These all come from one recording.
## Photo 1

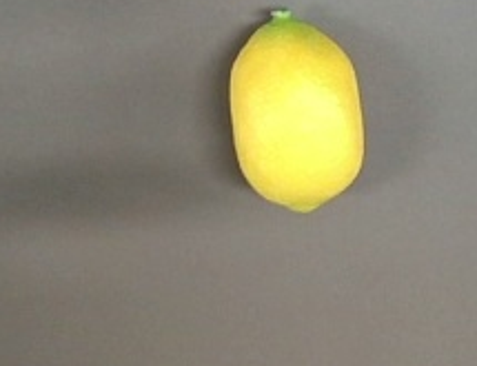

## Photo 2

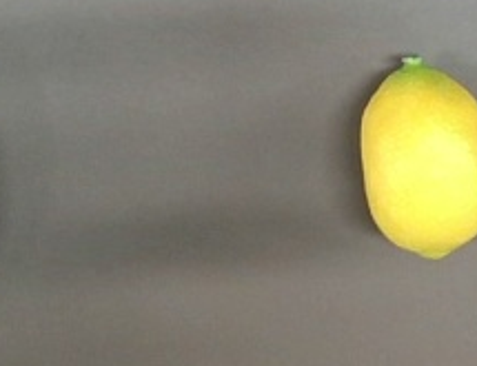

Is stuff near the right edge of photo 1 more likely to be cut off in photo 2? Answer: yes
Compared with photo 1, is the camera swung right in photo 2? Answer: no
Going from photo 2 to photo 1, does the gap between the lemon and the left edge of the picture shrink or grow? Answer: shrink
